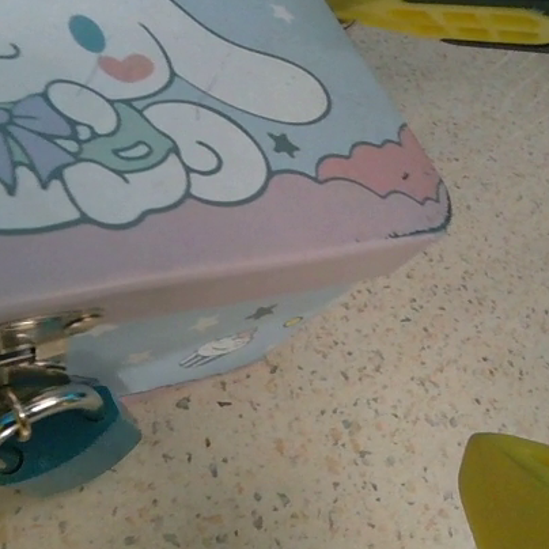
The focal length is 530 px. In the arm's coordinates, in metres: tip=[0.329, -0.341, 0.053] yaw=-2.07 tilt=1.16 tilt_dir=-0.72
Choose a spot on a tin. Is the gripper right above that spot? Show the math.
Tin: pixel (120, 144)
Spot straight below the gripper: (144, 505)
Offset right in the picture ≈ -0.033 m
Offset up in the picture ≈ 0.030 m
Picture right, in the arm's axes = (cos(yaw), sin(yaw)) = (cos(-2.07), sin(-2.07)) = (-0.479, -0.878)
Picture up, in the arm's axes = (-sin(yaw), cos(yaw)) = (0.878, -0.479)
Move = offset right × picture right + offset up × picture up = -0.033 × (-0.479, -0.878) + 0.030 × (0.878, -0.479) = (0.042, 0.015) m
Goal = tip + move = (0.329, -0.341) + (0.042, 0.015) = (0.371, -0.326) m
Length of the move = √(0.042² + 0.015²) = 0.045 m
Lined up (within 0.02 m)? 0.045 ≥ 0.02, so no
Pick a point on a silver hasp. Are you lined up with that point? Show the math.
Silver hasp: pixel (4, 345)
Spot straight below the gripper: (144, 505)
Offset right in the picture ≈ -0.040 m
Offset up in the picture ≈ 0.003 m
Picture right, in the arm's axes = (cos(yaw), sin(yaw)) = (cos(-2.07), sin(-2.07)) = (-0.479, -0.878)
Picture up, in the arm's axes = (-sin(yaw), cos(yaw)) = (0.878, -0.479)
Move = offset right × picture right + offset up × picture up = -0.040 × (-0.479, -0.878) + 0.003 × (0.878, -0.479) = (0.022, 0.034) m
Goal = tip + move = (0.329, -0.341) + (0.022, 0.034) = (0.351, -0.307) m
Length of the move = √(0.022² + 0.034²) = 0.040 m
Lined up (within 0.02 m)? 0.040 ≥ 0.02, so no
